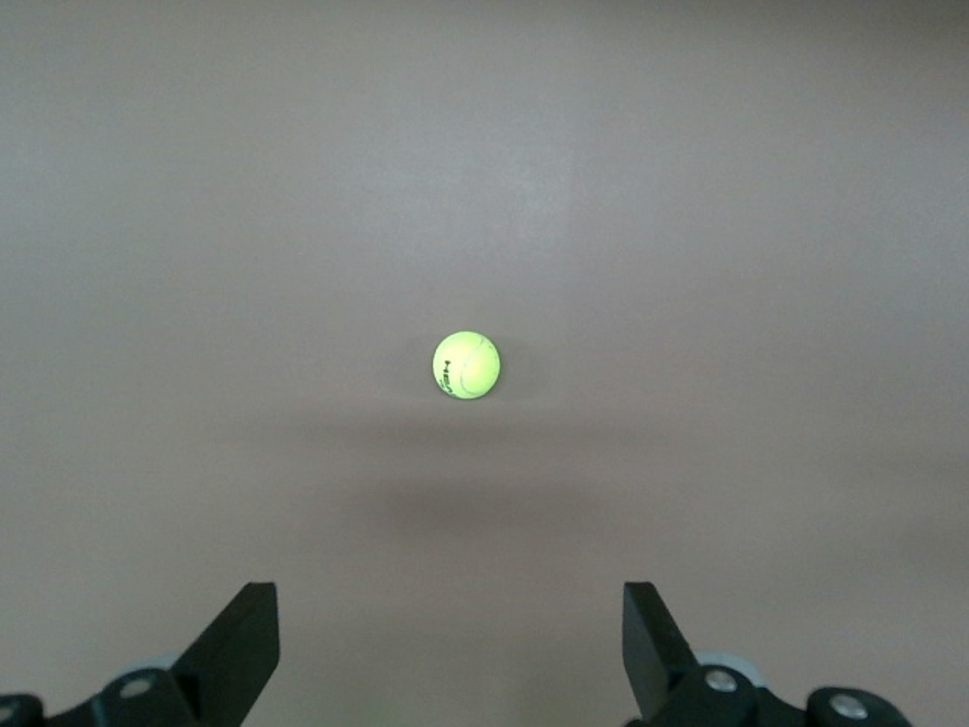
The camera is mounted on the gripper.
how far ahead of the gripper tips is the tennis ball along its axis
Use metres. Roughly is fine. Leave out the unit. 0.40
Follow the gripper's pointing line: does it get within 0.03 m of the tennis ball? no
